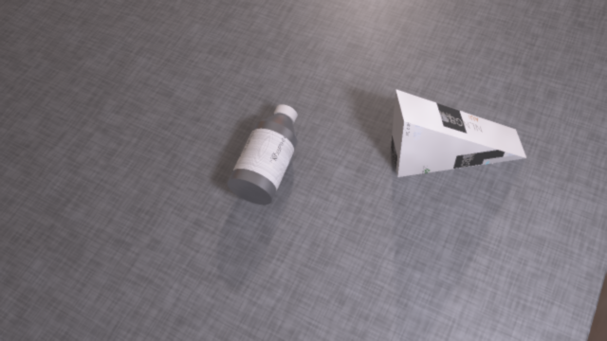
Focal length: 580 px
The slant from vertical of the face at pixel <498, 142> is 53°.
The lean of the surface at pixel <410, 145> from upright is 0°.
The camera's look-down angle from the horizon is 59°.
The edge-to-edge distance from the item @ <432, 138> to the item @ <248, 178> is 0.122 meters.
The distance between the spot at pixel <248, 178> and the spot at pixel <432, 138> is 0.222 meters.
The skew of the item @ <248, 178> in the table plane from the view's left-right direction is 70°.
